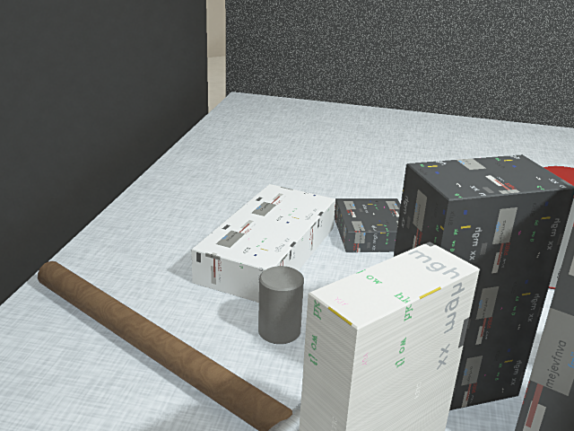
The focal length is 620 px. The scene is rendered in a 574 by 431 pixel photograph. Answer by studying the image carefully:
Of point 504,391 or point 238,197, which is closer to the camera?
point 504,391

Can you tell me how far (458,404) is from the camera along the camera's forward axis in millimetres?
472

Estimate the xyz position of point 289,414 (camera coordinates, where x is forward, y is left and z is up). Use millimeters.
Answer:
(431, -2, -138)

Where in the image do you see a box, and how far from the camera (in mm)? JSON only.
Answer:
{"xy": [508, 250], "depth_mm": 414}

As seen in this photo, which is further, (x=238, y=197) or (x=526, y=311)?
(x=238, y=197)

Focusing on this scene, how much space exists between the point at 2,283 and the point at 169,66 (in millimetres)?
500

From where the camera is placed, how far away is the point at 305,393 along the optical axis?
1.122ft

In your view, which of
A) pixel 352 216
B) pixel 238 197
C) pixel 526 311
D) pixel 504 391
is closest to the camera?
pixel 526 311

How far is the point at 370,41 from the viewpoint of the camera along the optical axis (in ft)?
3.653

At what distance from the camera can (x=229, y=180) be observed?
83.7 cm

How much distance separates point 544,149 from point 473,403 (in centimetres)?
64.3

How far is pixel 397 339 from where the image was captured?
1.037 feet

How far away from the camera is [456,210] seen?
1.265 ft

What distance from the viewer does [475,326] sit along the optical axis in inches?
17.25

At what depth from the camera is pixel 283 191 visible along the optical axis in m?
0.720

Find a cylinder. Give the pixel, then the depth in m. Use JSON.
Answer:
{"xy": [280, 304], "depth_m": 0.516}

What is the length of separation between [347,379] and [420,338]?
1.98 inches

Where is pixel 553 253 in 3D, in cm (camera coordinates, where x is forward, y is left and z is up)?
(42.7, -18.6, -2.7)

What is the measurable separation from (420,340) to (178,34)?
2.781 ft
